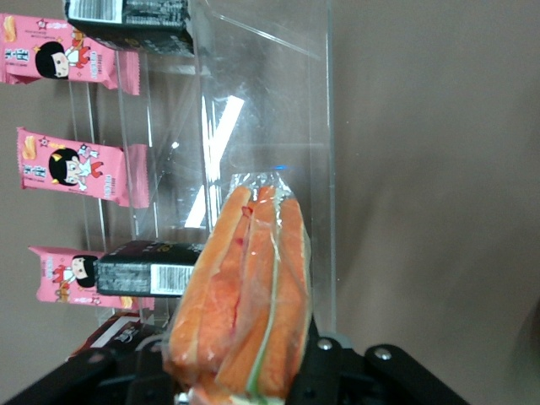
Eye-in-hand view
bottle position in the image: No bottle in this image.
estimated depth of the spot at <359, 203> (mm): 339
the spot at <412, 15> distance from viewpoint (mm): 312
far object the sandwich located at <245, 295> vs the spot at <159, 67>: spot at <159, 67>
